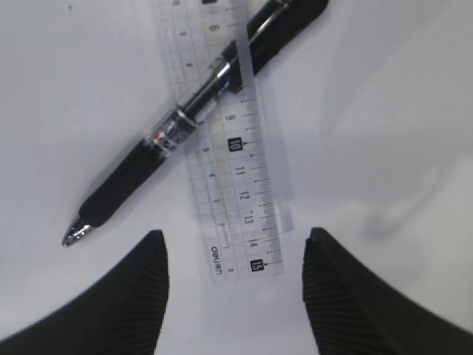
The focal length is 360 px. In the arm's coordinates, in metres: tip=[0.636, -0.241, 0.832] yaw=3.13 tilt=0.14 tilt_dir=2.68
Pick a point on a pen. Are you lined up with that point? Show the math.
Pen: pixel (196, 110)
Spot straight below the gripper: (223, 191)
Offset right in the image ~ -0.009 m
Offset up in the image ~ 0.034 m
Image right, in the arm's axes = (cos(yaw), sin(yaw)) = (cos(3.13), sin(3.13)) = (-1.000, 0.012)
Image up, in the arm's axes = (-sin(yaw), cos(yaw)) = (-0.012, -1.000)
Move = offset right * image right + offset up * image up = -0.009 * (-1.000, 0.012) + 0.034 * (-0.012, -1.000) = (0.009, -0.034) m
Target = tip + move = (0.636, -0.241) + (0.009, -0.034) = (0.645, -0.275) m
Distance to move = sqrt(0.009**2 + (-0.034)**2) = 0.035 m
Lined up (within 0.02 m)? 0.035 >= 0.02, so no
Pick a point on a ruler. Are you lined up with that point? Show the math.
Ruler: pixel (233, 141)
Spot straight below the gripper: (223, 191)
Offset right in the image ~ 0.004 m
Offset up in the image ~ 0.020 m
Image right, in the arm's axes = (cos(yaw), sin(yaw)) = (cos(3.13), sin(3.13)) = (-1.000, 0.012)
Image up, in the arm's axes = (-sin(yaw), cos(yaw)) = (-0.012, -1.000)
Move = offset right * image right + offset up * image up = 0.004 * (-1.000, 0.012) + 0.020 * (-0.012, -1.000) = (-0.004, -0.020) m
Target = tip + move = (0.636, -0.241) + (-0.004, -0.020) = (0.632, -0.261) m
Distance to move = sqrt((-0.004)**2 + (-0.020)**2) = 0.02040 m
Lined up (within 0.02 m)? 0.02040 >= 0.02, so no
